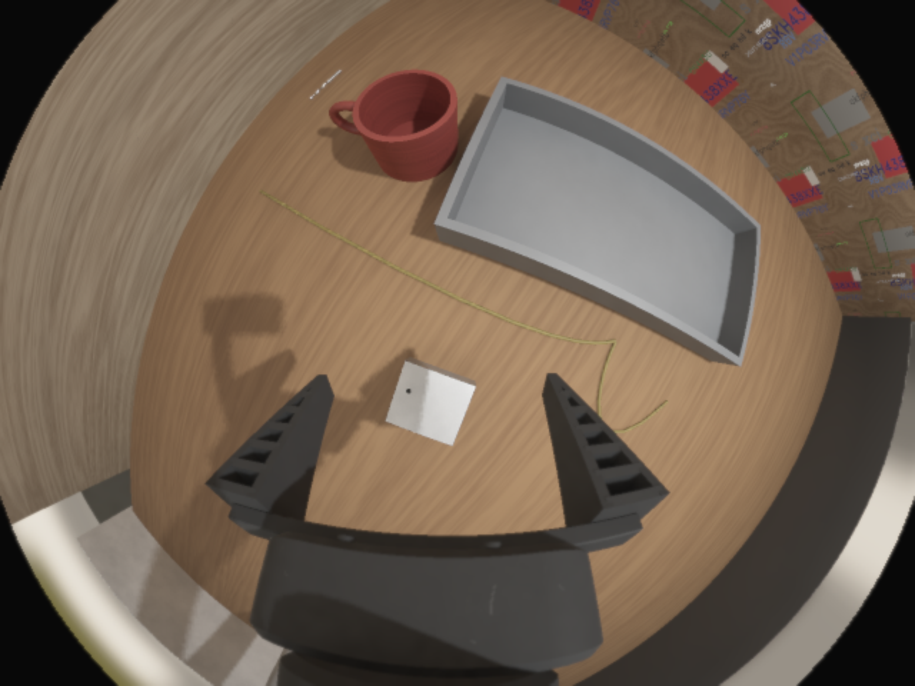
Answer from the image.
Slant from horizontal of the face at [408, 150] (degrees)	89
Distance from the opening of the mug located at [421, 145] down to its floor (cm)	7
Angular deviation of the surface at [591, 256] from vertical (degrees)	90
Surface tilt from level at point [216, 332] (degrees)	0
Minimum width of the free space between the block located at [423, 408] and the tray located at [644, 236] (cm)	10
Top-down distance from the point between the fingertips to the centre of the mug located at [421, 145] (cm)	20
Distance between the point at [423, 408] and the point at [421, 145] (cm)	21
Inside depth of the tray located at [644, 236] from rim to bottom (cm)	4
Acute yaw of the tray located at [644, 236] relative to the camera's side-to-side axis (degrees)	20
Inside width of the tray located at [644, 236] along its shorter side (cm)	15
